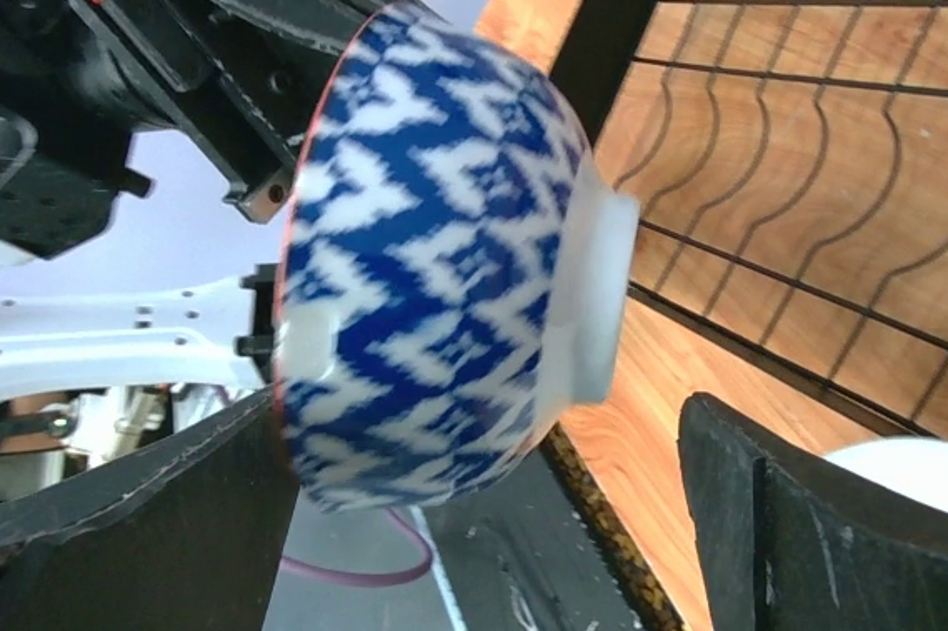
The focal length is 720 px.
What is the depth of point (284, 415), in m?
0.126
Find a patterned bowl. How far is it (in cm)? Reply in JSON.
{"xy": [455, 275], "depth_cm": 12.1}
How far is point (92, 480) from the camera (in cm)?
9.3
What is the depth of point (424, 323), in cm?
12.1
